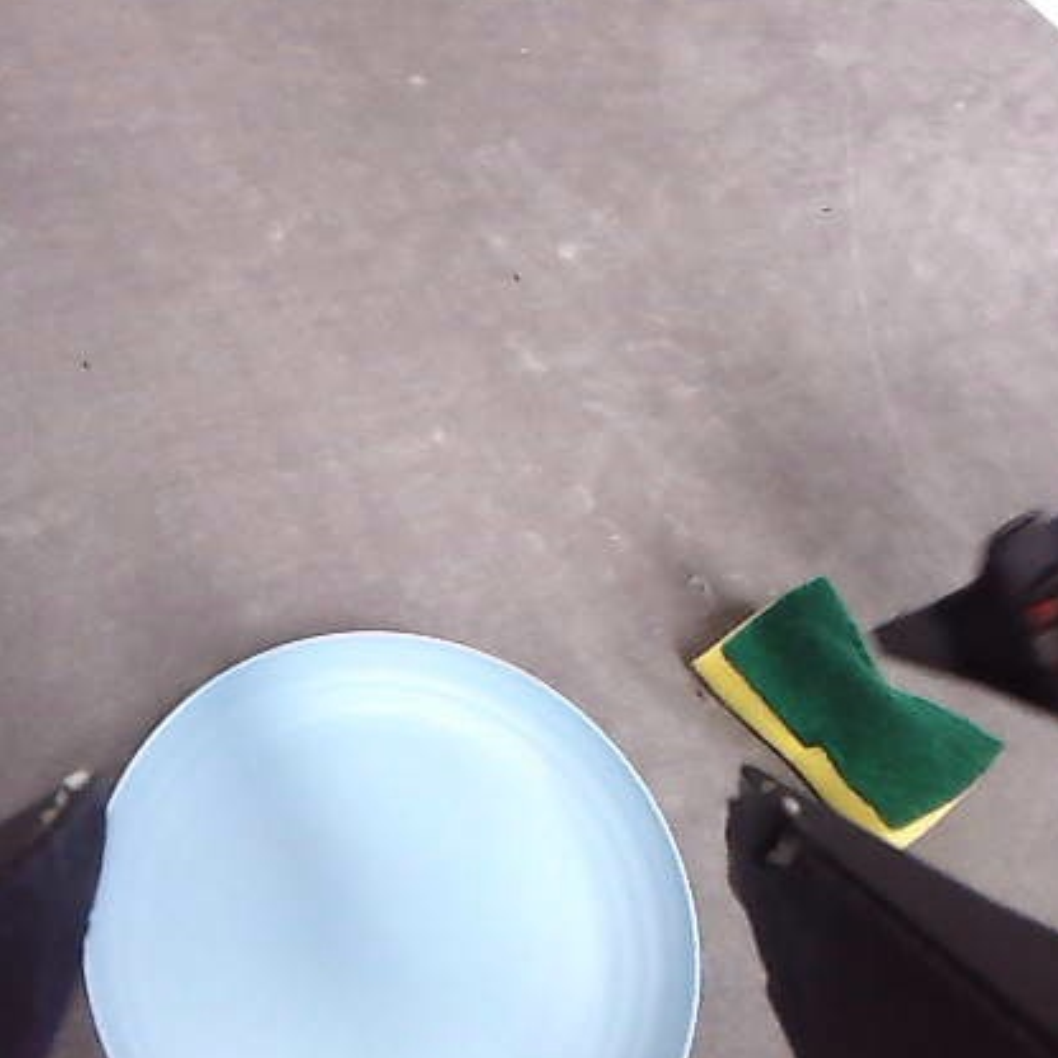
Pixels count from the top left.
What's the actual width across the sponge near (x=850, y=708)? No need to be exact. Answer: About 0.06 m
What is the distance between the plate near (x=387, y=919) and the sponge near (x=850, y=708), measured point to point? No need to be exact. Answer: About 0.20 m
